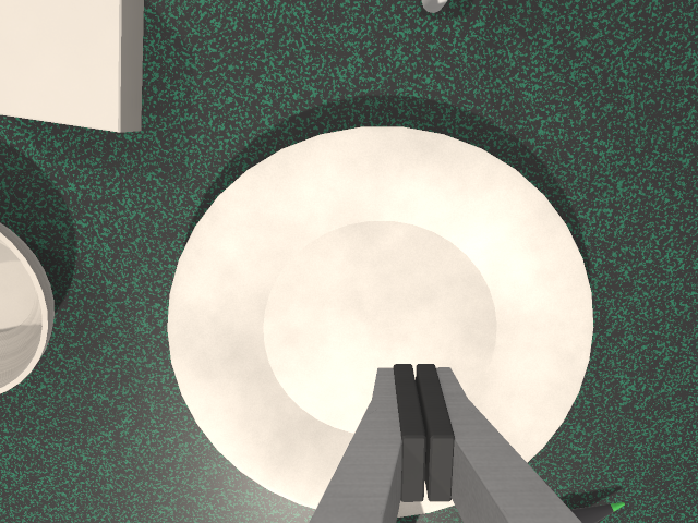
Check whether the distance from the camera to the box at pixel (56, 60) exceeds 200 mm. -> Yes
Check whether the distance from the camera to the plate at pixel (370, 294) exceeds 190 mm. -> Yes
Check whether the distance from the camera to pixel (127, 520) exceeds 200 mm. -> Yes
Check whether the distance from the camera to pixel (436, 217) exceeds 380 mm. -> No
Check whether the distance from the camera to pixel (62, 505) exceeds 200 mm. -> Yes
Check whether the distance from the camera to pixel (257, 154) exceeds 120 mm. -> Yes
